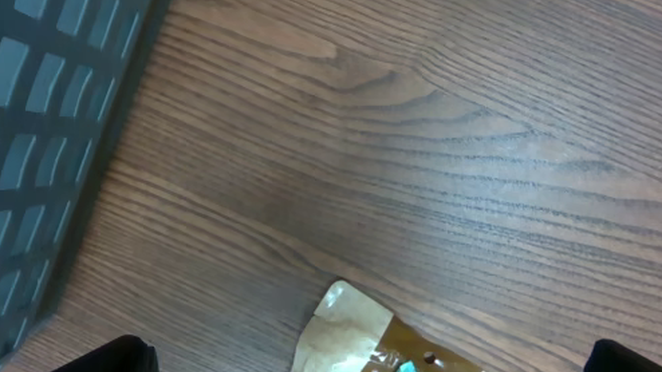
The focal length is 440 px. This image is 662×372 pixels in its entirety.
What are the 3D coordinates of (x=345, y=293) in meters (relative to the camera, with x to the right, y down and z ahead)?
(0.009, 0.069, 0.275)

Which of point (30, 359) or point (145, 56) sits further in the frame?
point (30, 359)

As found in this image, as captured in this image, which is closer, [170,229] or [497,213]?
[497,213]

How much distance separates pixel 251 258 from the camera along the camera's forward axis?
0.937ft

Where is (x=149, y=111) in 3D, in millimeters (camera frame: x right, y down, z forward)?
(-116, -47, 290)

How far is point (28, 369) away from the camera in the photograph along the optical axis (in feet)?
0.996

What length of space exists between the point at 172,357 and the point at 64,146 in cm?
15.3

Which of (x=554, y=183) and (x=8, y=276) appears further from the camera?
(x=554, y=183)

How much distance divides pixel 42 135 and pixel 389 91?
185 millimetres

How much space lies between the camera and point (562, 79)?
264 mm

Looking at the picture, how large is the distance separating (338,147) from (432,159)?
0.060m

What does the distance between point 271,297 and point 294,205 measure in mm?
63

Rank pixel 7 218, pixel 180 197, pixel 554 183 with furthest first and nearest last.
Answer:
pixel 180 197 > pixel 554 183 > pixel 7 218

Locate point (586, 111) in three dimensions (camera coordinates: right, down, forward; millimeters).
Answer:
(160, -47, 263)

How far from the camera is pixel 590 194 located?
10.37 inches

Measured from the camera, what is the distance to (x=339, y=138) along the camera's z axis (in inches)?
10.97

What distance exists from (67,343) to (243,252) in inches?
5.43

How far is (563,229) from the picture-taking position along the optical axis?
26.5 centimetres

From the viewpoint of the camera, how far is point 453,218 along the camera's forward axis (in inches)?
10.71

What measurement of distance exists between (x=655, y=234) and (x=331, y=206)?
207 mm

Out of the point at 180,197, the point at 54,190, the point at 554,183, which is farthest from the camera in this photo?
the point at 180,197

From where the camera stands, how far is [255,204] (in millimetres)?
285

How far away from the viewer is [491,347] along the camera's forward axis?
0.271 meters
